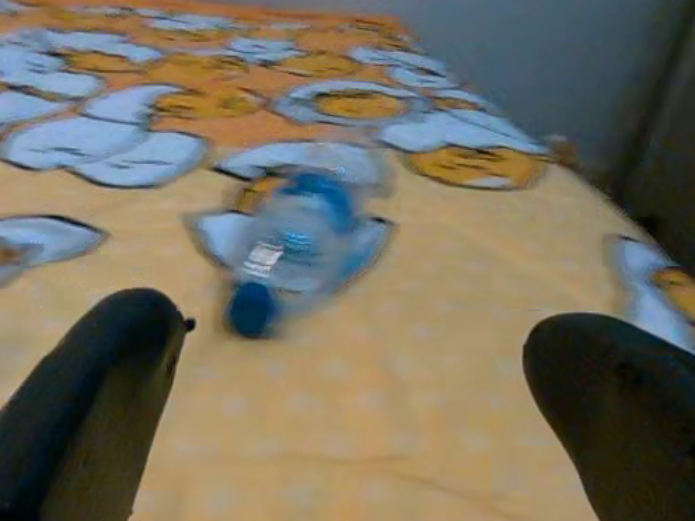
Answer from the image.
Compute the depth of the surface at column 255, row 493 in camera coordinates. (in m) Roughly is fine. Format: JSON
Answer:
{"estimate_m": 0.22}
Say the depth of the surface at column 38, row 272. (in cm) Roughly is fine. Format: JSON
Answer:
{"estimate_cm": 32}
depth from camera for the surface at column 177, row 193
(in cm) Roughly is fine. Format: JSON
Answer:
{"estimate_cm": 43}
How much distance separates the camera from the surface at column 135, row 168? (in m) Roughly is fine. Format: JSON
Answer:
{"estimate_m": 0.46}
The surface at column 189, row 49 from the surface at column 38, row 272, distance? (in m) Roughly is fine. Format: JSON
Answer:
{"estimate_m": 0.66}
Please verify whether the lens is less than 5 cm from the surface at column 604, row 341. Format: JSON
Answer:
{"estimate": false}
